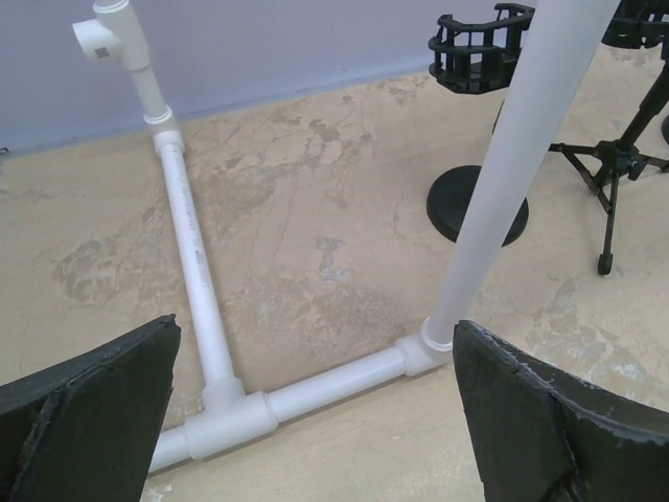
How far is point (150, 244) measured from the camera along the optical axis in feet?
1.591

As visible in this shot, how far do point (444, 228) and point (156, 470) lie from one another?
347mm

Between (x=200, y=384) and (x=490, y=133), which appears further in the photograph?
(x=490, y=133)

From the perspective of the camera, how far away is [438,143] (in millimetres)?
561

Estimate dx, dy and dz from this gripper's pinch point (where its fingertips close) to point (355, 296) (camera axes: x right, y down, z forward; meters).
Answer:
(0.027, 0.019, 0.297)

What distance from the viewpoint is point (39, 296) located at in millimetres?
453

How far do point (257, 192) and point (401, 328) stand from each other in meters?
0.230

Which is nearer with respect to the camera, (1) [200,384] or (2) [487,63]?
(2) [487,63]

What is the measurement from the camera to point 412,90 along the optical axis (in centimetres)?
62.1

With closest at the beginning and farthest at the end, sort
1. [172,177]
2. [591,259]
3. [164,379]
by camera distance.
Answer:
[164,379] → [591,259] → [172,177]

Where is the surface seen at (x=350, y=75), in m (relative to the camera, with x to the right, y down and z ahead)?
(0.023, -0.250, 0.642)

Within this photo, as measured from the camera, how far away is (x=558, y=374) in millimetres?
96

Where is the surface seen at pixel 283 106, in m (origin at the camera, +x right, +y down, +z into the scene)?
(-0.068, -0.195, 0.606)

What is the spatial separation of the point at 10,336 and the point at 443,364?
0.410 meters

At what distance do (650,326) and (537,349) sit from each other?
0.379ft

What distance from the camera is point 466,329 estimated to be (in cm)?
13.4

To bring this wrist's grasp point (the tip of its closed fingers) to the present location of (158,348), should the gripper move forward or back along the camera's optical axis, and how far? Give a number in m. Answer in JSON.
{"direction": "back", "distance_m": 0.018}

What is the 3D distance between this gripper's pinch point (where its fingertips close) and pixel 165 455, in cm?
26.8

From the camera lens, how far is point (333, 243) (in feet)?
1.578

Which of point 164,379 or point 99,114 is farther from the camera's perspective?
point 99,114

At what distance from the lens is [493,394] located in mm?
110

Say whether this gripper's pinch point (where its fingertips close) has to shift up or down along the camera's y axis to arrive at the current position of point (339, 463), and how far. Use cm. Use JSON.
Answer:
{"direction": "down", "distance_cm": 14.6}

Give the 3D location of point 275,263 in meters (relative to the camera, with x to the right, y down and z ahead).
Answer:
(-0.061, 0.012, 0.468)

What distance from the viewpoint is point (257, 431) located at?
0.354 metres

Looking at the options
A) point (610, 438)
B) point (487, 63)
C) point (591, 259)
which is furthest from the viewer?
point (591, 259)

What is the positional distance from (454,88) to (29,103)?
19.75 inches

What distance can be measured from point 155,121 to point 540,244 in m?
0.454
